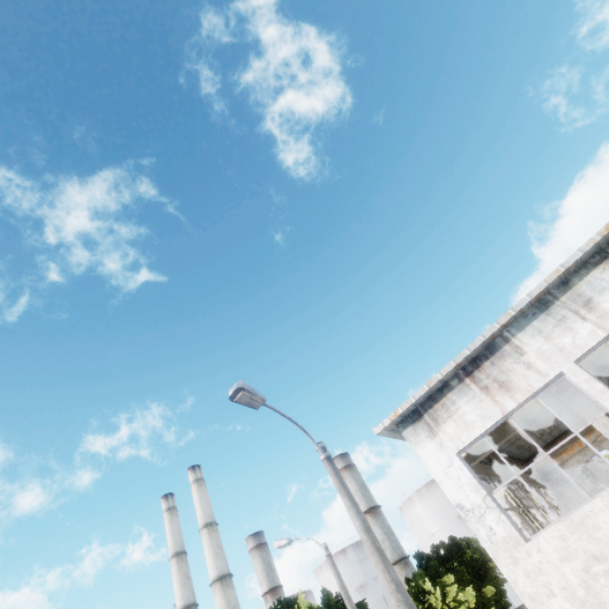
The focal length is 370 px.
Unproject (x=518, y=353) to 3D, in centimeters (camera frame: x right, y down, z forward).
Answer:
(630, 150, 1115)

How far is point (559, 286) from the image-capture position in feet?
36.7

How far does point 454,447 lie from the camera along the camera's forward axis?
1118 centimetres

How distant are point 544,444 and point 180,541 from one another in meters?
45.8

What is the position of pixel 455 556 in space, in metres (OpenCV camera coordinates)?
(12.74, 21.41, 30.33)

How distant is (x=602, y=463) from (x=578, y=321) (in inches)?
1098

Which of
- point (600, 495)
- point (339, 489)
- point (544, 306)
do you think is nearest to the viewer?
point (339, 489)

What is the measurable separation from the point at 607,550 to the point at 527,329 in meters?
5.64

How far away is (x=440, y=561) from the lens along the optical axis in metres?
31.2

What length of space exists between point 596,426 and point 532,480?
1237 cm

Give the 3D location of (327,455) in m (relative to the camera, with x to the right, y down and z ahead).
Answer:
(0.55, 3.73, 8.79)

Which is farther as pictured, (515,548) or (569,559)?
(515,548)

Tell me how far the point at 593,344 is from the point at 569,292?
5.37ft

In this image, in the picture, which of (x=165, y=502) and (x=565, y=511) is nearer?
(x=565, y=511)

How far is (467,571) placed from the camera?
28.0 m

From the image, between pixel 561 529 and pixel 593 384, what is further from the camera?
pixel 593 384

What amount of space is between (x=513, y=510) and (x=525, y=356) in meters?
6.92

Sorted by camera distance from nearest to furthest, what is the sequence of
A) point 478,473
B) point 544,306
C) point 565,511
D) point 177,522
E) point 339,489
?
point 339,489 < point 544,306 < point 478,473 < point 565,511 < point 177,522

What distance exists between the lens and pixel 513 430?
1292 cm

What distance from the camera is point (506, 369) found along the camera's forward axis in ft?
36.6

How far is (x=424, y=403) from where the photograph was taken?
1228 centimetres

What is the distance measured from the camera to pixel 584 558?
852 cm

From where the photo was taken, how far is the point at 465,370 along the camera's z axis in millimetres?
11898
